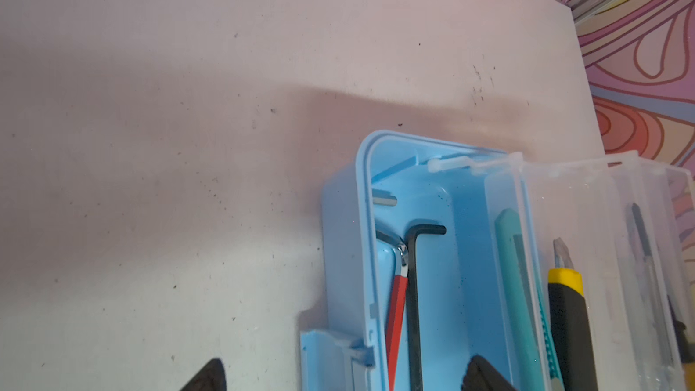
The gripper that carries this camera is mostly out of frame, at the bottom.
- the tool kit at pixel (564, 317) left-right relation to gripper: right
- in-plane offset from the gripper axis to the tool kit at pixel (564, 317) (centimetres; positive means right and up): (15.8, -6.9)
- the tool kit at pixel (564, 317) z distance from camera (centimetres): 20.8
